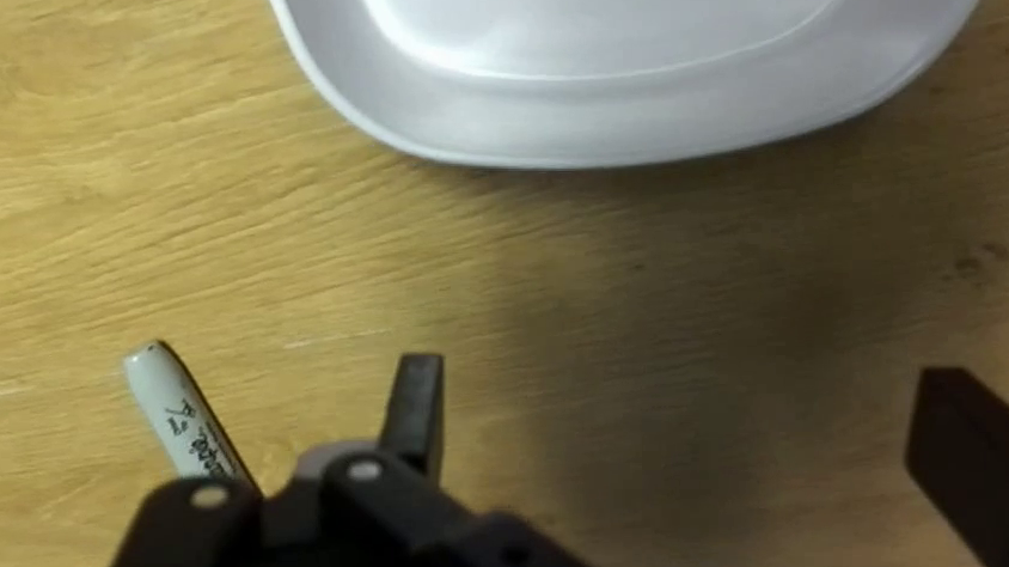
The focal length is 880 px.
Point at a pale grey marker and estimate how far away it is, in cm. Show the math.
Position in the image: (167, 395)
Edge pixels: (158, 437), (209, 407)
Apparent span = √((209 − 158)² + (437 − 407)²) = 59 px
Real span ≈ 2.1 cm
Distance from the camera = focal length × real span ÷ apparent span = 880 × 2.1 ÷ 59 = 31.3 cm
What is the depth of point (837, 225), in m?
0.291
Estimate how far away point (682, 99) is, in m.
0.251
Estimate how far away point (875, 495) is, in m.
0.335
